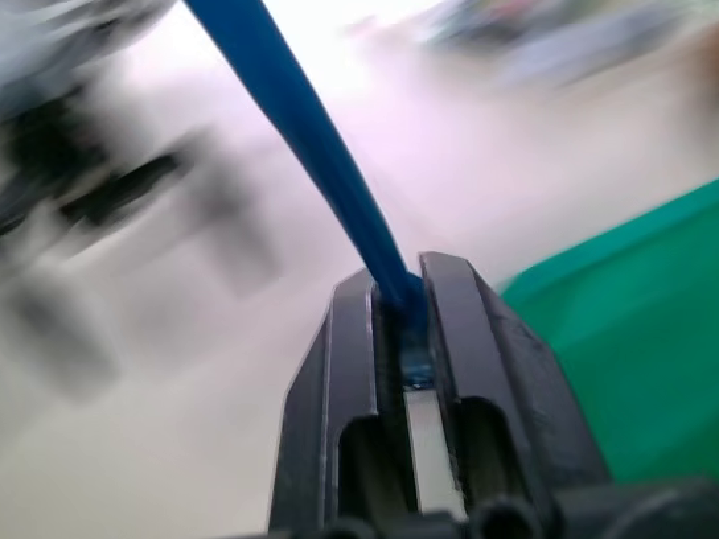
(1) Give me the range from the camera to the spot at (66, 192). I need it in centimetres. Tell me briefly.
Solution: The distance between the lens and the spot at (66, 192) is 21.1 centimetres.
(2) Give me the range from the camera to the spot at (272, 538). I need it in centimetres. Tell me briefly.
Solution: The distance between the lens and the spot at (272, 538) is 5.7 centimetres.
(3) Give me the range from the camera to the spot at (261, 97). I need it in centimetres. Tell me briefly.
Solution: The distance between the lens and the spot at (261, 97) is 6.1 centimetres.
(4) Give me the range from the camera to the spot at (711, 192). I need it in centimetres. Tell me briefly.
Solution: The distance between the lens and the spot at (711, 192) is 23.6 centimetres.
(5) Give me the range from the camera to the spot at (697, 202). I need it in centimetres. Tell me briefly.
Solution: The distance between the lens and the spot at (697, 202) is 23.5 centimetres.
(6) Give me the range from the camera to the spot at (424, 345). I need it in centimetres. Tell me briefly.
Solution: The distance between the lens and the spot at (424, 345) is 8.4 centimetres.
